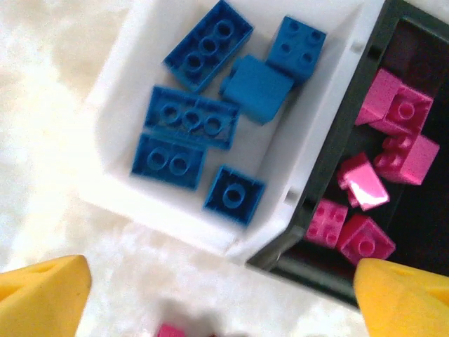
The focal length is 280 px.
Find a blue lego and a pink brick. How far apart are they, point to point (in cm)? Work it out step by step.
Blue lego: pixel (191, 117), depth ≈ 19.9 cm
Pink brick: pixel (404, 163), depth ≈ 19.9 cm
Offset across the image ≈ 15.8 cm
Depth offset = 19.9 - 19.9 = 0.0 cm
Total distance = √(offset across the image² + depth offset²) = √(15.8² + 0.0²) = 15.8 cm
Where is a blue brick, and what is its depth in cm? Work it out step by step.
Pixel: (222, 31)
Edges: (179, 79), (239, 14)
Apparent size = √((239 - 179)² + (79 - 14)²) = 88 px
True size ≈ 6.4 cm
Depth = focal length × true size / apparent size = 280 × 6.4 / 88 = 20.4 cm
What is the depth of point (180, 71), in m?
0.196
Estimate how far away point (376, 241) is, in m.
0.210
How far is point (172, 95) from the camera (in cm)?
19.4
